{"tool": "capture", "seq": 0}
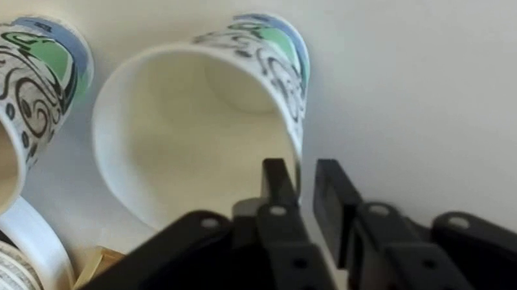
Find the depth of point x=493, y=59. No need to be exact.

0.27 m

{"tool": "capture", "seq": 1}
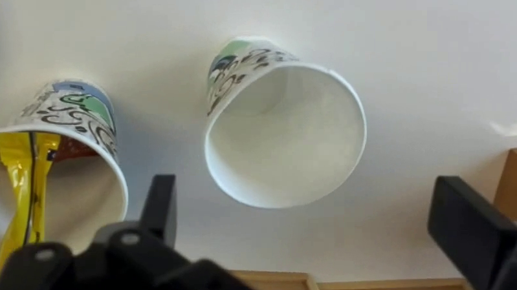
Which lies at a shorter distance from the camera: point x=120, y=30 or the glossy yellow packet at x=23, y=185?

the glossy yellow packet at x=23, y=185

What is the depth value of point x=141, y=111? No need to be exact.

0.35 m

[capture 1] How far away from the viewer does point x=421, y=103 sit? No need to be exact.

0.40 m

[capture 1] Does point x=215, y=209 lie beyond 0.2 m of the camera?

yes

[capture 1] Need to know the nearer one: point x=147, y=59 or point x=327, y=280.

point x=147, y=59

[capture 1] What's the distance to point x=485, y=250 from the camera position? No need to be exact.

0.13 m

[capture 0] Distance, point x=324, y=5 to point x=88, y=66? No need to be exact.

0.14 m

